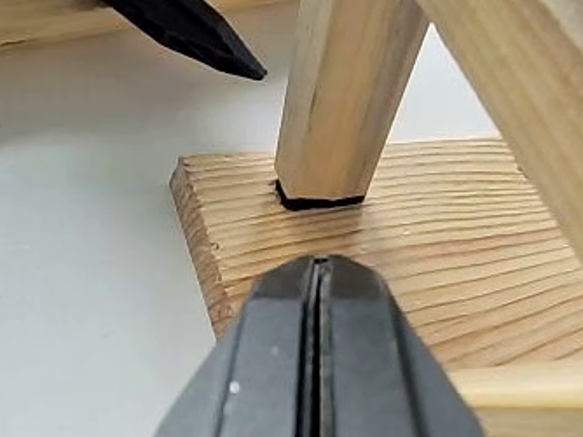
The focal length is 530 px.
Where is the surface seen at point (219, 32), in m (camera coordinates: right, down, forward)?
(-0.028, -0.073, 0.218)

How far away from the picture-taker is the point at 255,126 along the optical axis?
236mm

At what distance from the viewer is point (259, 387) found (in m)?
0.064

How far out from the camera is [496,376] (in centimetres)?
11.2

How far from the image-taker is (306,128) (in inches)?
6.68

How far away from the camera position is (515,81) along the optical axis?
101mm

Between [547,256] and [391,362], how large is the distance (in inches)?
7.03

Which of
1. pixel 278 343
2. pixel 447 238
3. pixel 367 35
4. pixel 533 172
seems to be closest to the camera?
pixel 278 343

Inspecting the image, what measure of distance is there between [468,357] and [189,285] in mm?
101

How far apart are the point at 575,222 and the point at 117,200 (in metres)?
0.155

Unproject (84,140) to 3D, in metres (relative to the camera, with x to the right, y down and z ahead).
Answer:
(-0.076, -0.028, 0.207)

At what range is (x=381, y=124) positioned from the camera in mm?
175

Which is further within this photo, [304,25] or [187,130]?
[187,130]

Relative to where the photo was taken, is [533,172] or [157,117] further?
[157,117]

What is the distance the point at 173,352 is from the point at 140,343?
0.011m

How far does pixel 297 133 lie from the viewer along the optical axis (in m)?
0.175

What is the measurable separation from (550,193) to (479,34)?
3.7 centimetres

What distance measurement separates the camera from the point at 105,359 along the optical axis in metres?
0.167

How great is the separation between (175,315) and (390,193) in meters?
0.092

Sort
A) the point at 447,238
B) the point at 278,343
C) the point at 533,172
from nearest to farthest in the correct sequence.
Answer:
the point at 278,343 → the point at 533,172 → the point at 447,238

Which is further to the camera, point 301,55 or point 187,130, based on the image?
point 187,130

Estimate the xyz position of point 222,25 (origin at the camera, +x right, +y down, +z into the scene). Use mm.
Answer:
(-27, -77, 220)

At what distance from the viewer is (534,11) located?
95mm
